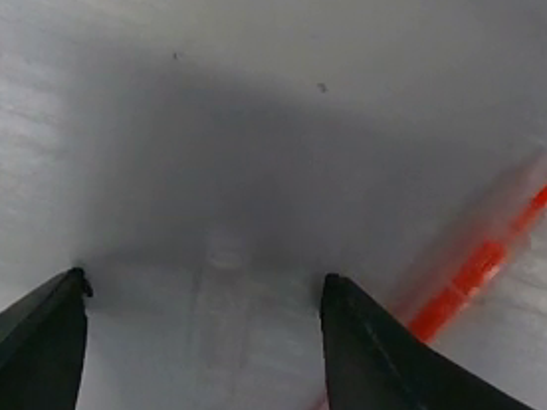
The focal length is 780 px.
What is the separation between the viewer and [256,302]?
148 mm

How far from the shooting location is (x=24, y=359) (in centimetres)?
10.6

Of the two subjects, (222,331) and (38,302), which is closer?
(38,302)

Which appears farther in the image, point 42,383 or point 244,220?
point 244,220

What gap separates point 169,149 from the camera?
0.435 ft

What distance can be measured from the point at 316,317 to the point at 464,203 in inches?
1.39

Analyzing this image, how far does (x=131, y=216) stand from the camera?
0.139 meters

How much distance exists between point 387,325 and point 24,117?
0.068 m

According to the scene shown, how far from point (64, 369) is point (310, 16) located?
0.071m

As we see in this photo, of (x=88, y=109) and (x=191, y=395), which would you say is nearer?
(x=88, y=109)

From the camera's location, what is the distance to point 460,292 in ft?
0.483

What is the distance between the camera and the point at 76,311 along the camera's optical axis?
0.458ft

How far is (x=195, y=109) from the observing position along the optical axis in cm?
12.9

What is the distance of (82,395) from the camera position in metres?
0.158

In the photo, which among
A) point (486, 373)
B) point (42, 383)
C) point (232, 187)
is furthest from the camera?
point (486, 373)

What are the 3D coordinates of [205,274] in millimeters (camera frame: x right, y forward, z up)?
(-13, 145, -13)

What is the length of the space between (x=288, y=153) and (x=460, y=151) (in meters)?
0.029

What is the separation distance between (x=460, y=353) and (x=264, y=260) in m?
0.044

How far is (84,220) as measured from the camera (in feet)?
0.456

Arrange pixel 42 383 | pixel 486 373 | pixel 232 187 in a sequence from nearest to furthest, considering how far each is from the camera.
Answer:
pixel 42 383, pixel 232 187, pixel 486 373

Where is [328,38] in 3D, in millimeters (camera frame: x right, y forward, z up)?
(9, 124, 26)

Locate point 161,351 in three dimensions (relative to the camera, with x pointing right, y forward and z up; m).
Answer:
(-0.022, 0.153, -0.029)

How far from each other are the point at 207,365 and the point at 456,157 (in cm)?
6.3
